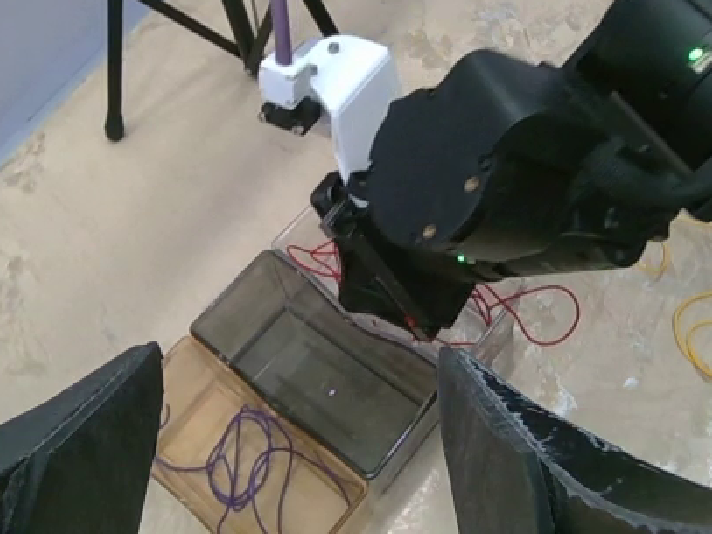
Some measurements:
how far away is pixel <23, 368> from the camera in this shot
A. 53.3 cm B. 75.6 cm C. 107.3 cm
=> A
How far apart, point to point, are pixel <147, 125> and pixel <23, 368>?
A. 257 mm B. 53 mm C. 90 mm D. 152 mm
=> A
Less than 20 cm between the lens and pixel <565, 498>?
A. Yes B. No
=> A
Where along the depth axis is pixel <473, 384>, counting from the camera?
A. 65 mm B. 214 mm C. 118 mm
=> C
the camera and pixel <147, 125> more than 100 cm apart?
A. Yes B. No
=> B
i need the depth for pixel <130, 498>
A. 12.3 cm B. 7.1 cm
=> A
